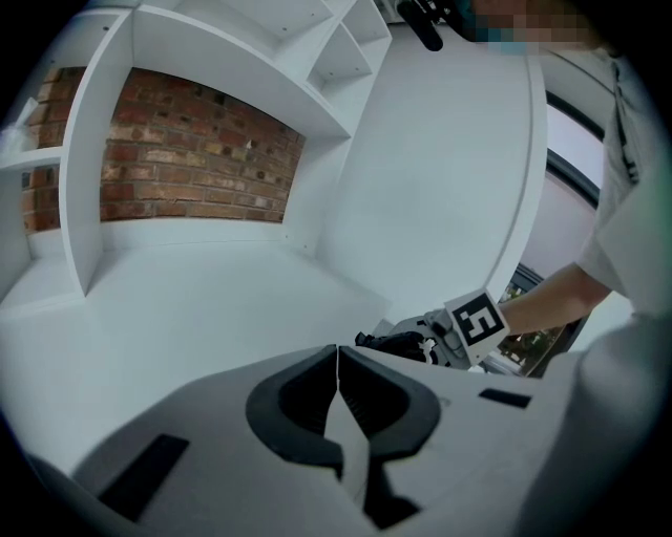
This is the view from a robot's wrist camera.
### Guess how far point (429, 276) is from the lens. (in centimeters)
58.4 centimeters or so.

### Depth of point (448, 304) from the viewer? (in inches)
Somewhere near 7.4 inches.

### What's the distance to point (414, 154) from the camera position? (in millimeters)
Approximately 532 millimeters.

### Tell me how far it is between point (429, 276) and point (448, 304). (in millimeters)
Estimated: 455 millimeters.

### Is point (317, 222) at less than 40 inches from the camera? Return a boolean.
true

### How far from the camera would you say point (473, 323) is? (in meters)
About 0.155 meters from the camera.

